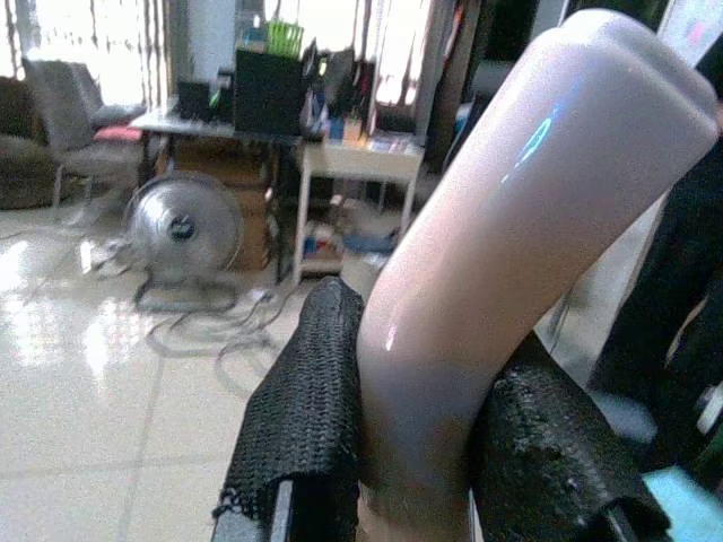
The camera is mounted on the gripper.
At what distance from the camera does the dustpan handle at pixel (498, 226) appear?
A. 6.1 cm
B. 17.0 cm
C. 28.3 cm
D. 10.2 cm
A

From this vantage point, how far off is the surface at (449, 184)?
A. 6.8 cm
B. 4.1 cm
A

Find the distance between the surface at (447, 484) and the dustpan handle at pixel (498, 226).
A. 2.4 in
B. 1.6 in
B

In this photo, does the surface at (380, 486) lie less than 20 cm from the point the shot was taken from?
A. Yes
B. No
A

